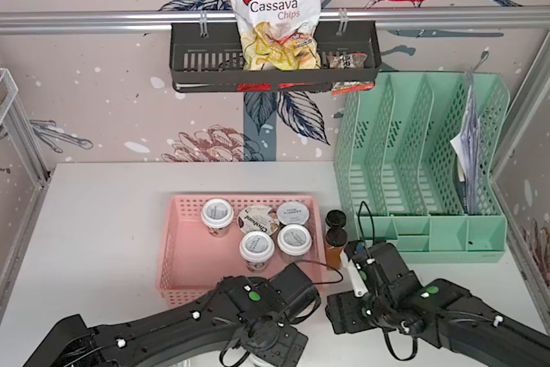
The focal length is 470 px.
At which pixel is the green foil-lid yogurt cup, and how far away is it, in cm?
(290, 213), 106.3 cm
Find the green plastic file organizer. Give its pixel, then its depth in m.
(413, 155), 1.121 m
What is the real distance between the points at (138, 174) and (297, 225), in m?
0.462
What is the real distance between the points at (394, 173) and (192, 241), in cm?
55.2
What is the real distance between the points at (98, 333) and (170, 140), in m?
0.804
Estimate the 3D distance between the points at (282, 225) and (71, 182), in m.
0.582
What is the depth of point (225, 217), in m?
1.030
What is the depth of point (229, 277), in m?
0.640
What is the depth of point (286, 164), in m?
1.250
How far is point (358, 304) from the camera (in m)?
0.780
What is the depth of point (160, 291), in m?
0.930
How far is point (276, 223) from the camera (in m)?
1.051
